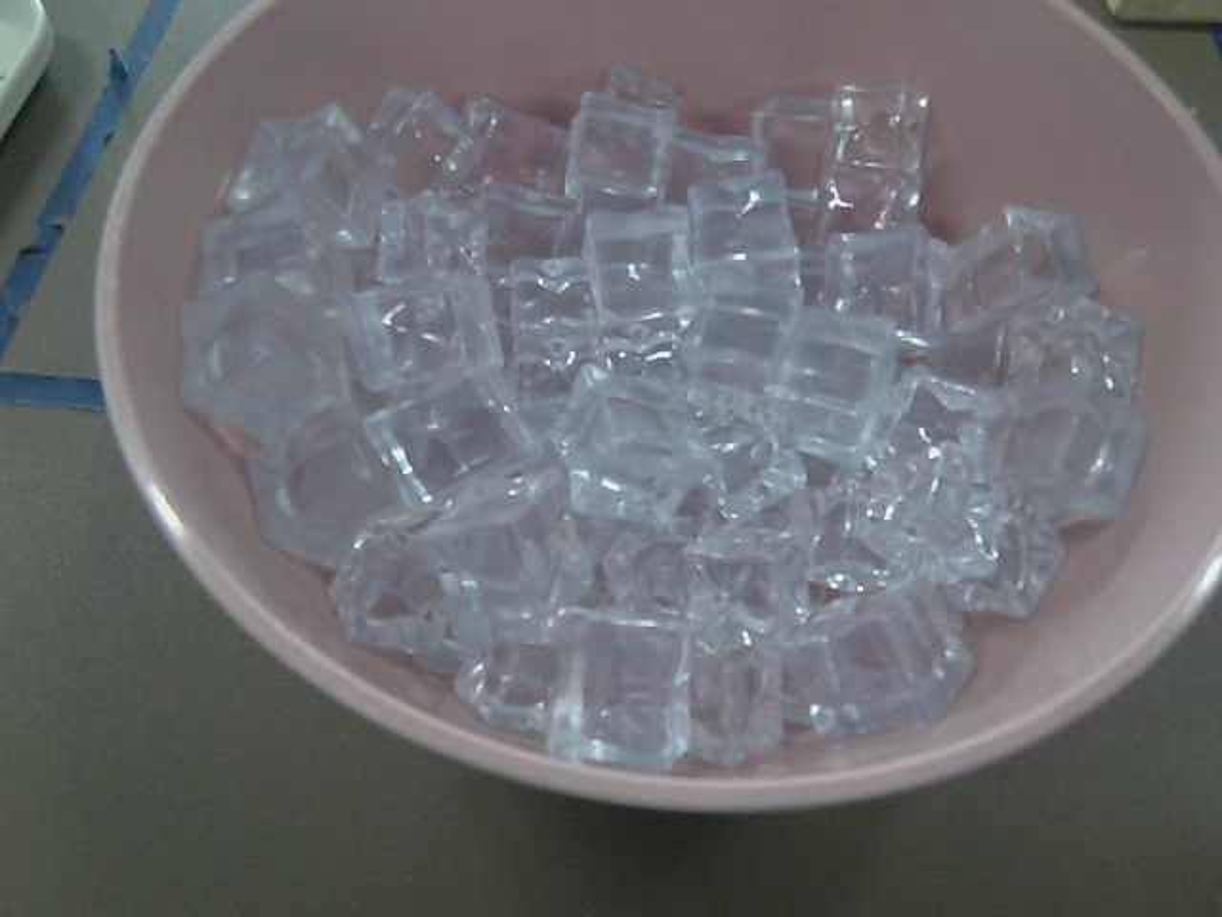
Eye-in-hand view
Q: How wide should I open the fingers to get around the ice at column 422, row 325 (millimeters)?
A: around 30mm
